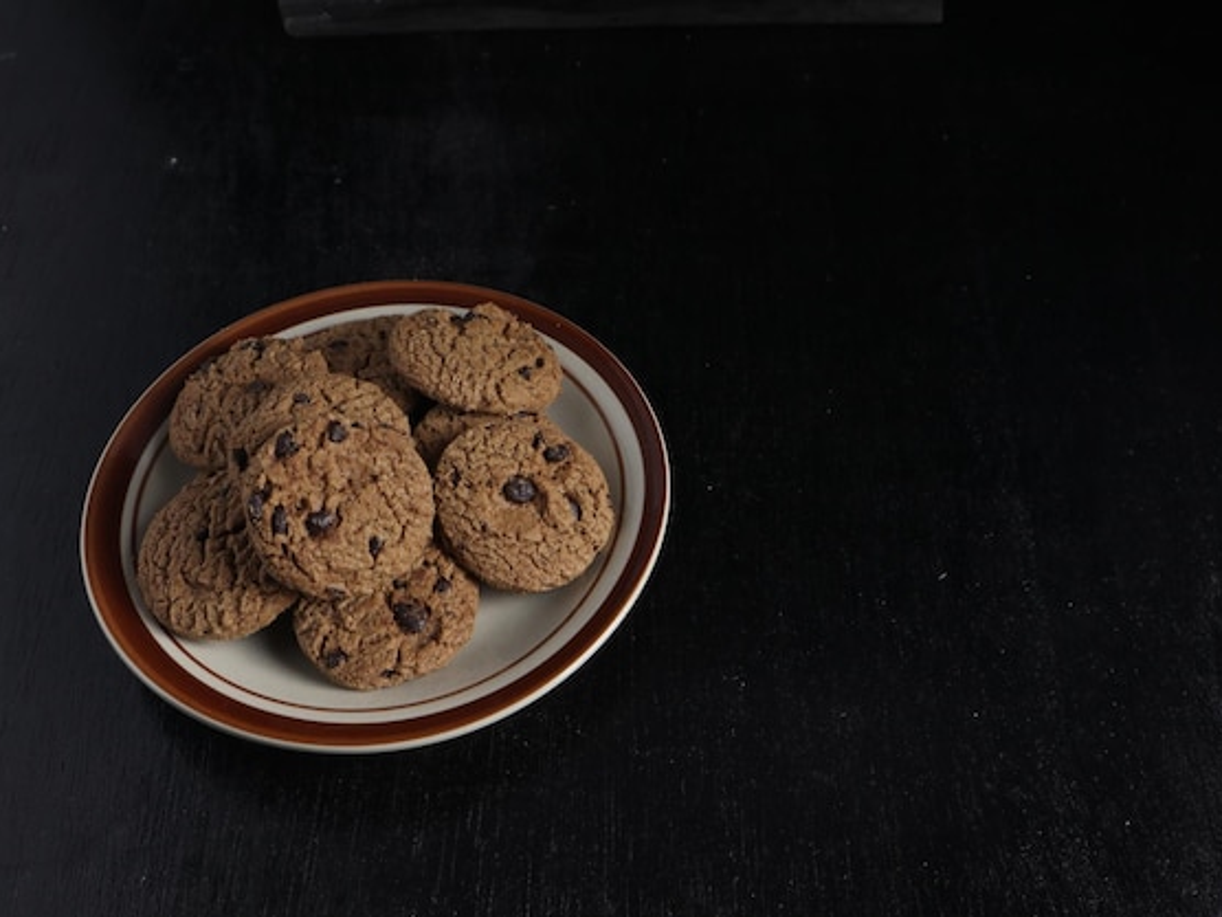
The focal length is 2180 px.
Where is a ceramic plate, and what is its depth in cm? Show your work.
Location: (506, 621)
Endpoints: (97, 616), (669, 493)
Apparent size = sqrt((669 - 97)^2 + (616 - 493)^2) = 585 px
Real size ≈ 19.1 cm
Depth = focal length * real size / apparent size = 2180 * 19.1 / 585 = 71.2 cm
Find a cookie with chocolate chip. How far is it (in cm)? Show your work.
Location: (337, 506)
Endpoints: (242, 489), (431, 522)
Apparent size = sqrt((431 - 242)^2 + (522 - 489)^2) = 192 px
Real size ≈ 6.0 cm
Depth = focal length * real size / apparent size = 2180 * 6.0 / 192 = 68.1 cm
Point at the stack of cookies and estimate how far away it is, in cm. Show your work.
Location: (370, 489)
Endpoints: (137, 559), (572, 440)
Apparent size = sqrt((572 - 137)^2 + (559 - 440)^2) = 451 px
Real size ≈ 14.7 cm
Depth = focal length * real size / apparent size = 2180 * 14.7 / 451 = 71.1 cm
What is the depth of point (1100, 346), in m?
0.84
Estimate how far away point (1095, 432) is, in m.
0.82
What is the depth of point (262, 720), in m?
0.69
